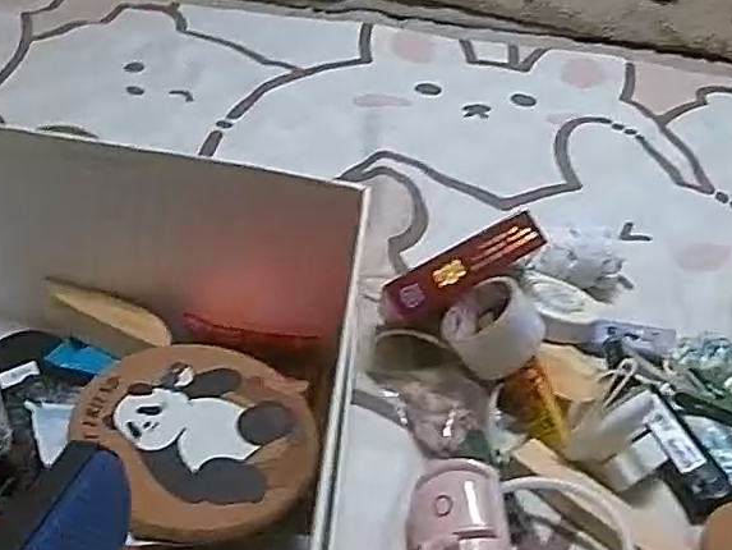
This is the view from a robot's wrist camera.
Q: If you pull the tape roll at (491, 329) toward the centre of the photo, on which side of it are you, right or left?
A: left
Q: Right or left: which direction should I push the tape roll to close its gap with the photo's centre line?
A: left
